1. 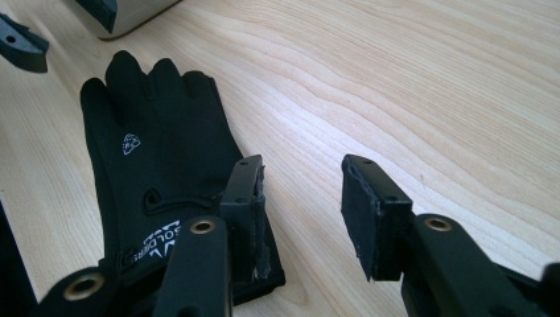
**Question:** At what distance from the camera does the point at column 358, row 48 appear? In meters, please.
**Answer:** 0.242 m

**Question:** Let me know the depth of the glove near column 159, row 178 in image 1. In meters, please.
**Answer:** 0.177 m

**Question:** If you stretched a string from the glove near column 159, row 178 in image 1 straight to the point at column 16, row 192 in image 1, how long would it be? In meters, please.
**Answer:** 0.134 m

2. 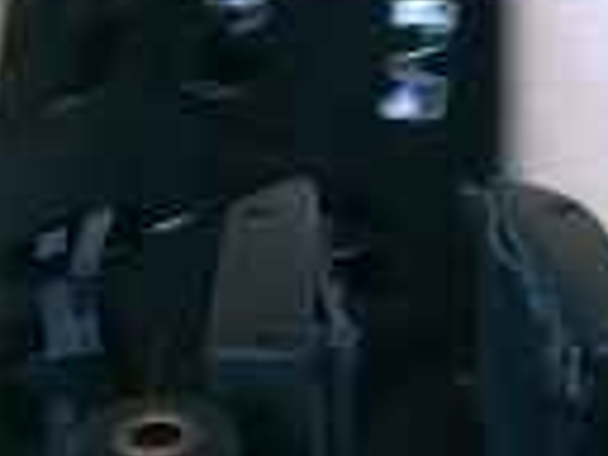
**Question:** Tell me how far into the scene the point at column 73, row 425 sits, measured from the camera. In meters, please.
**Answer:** 0.146 m

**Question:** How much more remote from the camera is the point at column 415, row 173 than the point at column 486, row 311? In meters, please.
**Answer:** 0.063 m

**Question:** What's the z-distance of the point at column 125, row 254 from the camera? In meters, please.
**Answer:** 0.165 m

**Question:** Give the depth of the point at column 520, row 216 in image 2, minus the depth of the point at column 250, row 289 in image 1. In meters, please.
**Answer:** -0.055 m

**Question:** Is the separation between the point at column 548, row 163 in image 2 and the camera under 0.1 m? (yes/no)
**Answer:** No

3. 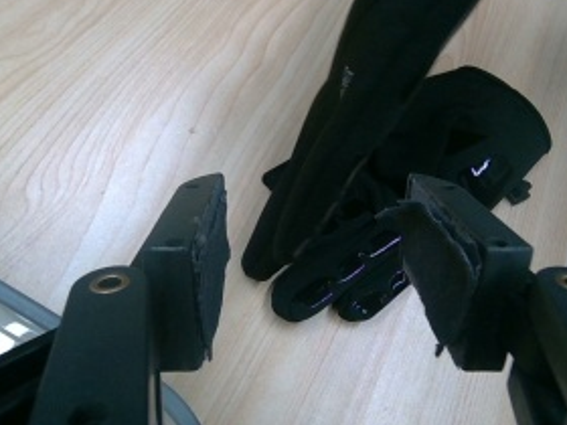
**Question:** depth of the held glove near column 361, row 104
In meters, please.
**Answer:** 0.143 m

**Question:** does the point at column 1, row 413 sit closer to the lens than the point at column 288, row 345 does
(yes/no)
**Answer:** Yes

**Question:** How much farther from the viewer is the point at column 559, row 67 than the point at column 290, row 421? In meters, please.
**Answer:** 0.148 m

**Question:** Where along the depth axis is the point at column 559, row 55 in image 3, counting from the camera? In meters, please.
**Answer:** 0.352 m

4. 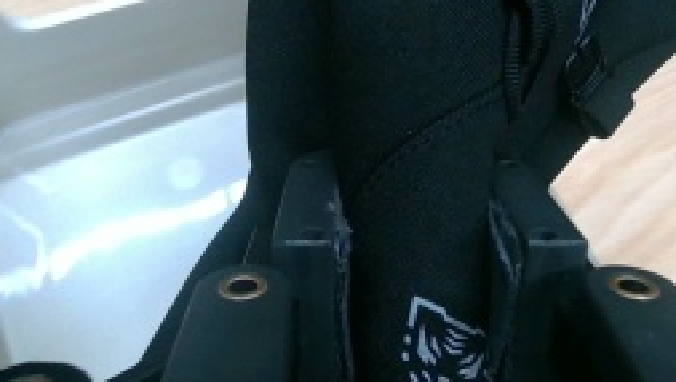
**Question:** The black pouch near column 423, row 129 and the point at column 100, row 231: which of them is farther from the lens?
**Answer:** The point at column 100, row 231

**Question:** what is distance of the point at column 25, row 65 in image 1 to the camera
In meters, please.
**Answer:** 0.131 m

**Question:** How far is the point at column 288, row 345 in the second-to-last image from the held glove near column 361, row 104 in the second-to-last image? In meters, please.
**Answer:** 0.123 m

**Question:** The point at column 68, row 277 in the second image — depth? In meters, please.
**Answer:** 0.164 m

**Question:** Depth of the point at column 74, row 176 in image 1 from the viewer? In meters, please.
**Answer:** 0.218 m

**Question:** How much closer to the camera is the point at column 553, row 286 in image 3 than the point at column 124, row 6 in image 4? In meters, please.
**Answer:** 0.164 m

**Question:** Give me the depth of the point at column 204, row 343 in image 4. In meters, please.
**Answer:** 0.065 m

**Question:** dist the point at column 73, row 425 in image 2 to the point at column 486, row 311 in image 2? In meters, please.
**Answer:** 0.069 m

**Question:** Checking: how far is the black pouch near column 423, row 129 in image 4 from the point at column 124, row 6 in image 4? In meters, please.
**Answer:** 0.185 m

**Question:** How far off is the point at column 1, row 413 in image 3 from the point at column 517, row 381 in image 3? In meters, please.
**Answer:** 0.081 m

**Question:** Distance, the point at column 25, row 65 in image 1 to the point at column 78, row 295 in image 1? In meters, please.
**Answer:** 0.131 m

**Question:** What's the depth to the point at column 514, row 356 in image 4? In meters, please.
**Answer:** 0.083 m

